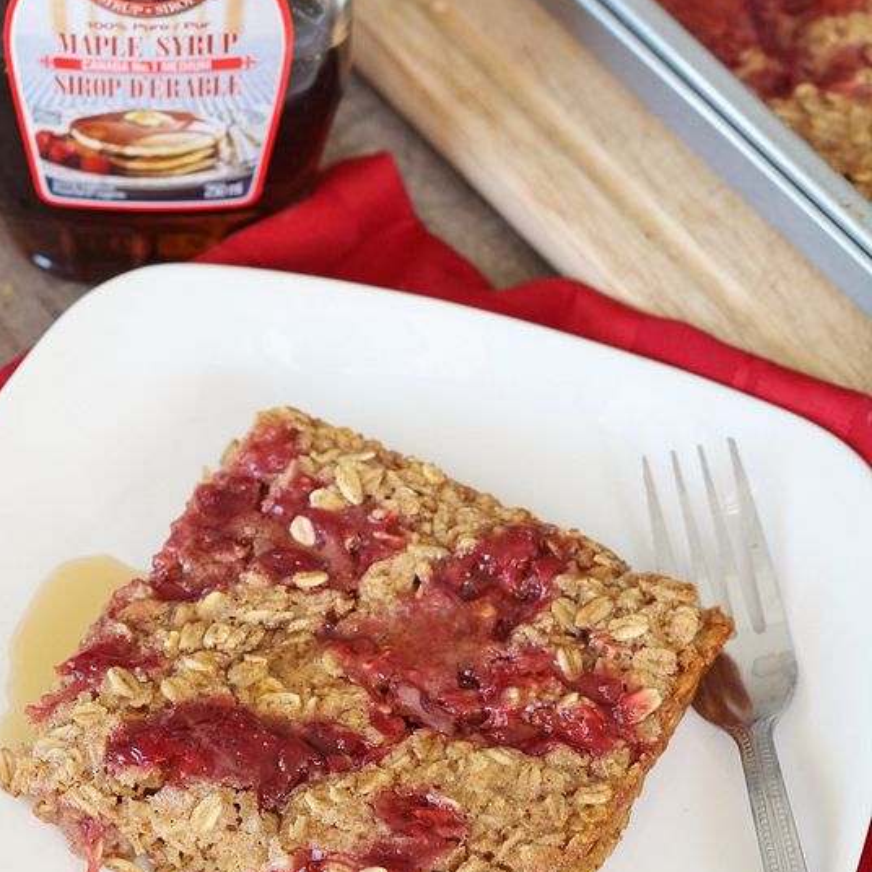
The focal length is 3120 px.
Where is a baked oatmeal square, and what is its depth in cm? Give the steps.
Location: (368, 715)
Edges: (31, 715), (685, 708)
Apparent size = √((685 - 31)² + (715 - 708)²) = 654 px
True size ≈ 12.3 cm
Distance from the camera = focal length × true size / apparent size = 3120 × 12.3 / 654 = 58.7 cm
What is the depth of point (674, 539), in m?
0.64
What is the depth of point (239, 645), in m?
0.59
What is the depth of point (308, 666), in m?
0.59
